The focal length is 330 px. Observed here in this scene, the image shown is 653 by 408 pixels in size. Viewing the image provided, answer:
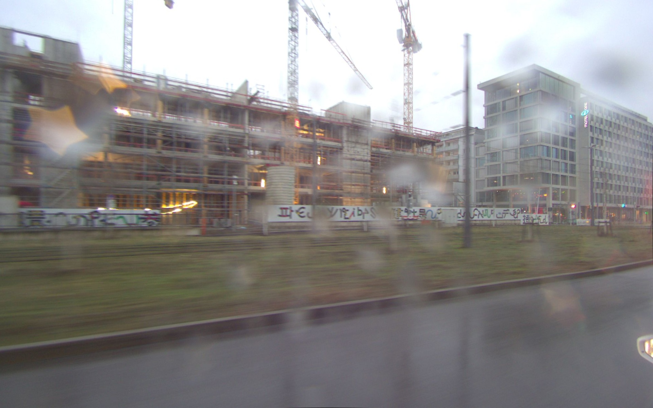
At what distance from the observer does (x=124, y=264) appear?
10226 millimetres

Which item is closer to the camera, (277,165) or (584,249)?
(584,249)

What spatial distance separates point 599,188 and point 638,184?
9948 millimetres

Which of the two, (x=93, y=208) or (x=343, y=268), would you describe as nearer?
(x=343, y=268)

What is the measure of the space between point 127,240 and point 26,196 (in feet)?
95.6

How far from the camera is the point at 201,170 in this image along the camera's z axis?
4142 cm

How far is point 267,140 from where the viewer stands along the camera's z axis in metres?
48.1

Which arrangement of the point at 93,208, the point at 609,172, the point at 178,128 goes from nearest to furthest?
1. the point at 609,172
2. the point at 93,208
3. the point at 178,128

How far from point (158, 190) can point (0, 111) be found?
15850mm

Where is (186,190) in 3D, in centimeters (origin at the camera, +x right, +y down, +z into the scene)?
(-1729, -188, 4062)

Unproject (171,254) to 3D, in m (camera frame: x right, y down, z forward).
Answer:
(-6.08, 1.80, 12.98)

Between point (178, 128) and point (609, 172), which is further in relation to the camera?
point (178, 128)

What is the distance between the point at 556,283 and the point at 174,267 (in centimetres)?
950

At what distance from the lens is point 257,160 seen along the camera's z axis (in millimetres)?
47308

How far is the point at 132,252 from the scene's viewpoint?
44.9ft

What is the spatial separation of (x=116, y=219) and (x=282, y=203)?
17823mm

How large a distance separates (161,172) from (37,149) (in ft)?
38.3

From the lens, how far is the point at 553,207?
246ft

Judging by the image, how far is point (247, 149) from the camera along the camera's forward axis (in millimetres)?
52287

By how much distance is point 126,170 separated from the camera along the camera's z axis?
3734 cm

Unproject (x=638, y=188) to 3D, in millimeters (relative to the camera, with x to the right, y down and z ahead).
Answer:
(27240, -1526, 29451)

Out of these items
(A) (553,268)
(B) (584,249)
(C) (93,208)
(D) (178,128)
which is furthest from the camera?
(D) (178,128)

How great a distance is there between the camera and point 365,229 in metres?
31.7
